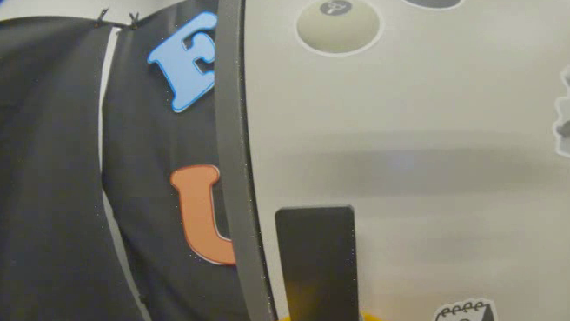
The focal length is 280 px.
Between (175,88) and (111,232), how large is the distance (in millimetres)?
607

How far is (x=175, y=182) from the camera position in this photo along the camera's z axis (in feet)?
2.642

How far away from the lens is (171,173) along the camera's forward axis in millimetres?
816

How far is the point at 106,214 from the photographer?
2.752ft

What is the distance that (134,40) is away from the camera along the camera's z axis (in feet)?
3.110

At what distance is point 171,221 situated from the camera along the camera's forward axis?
0.804m

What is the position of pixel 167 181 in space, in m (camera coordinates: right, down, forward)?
(-0.369, 0.060, 0.819)

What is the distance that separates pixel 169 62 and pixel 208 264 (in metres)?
0.787

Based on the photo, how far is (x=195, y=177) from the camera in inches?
31.08

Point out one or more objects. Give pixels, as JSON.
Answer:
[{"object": "shoe cabinet door", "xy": [455, 178]}, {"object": "dark upright handle", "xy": [321, 299]}]

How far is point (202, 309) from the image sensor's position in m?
0.764

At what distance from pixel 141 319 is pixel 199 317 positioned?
28.7 centimetres

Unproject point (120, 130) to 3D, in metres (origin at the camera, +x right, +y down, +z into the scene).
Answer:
(-0.603, -0.151, 0.890)

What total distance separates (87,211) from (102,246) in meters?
0.148

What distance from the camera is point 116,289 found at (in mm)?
771
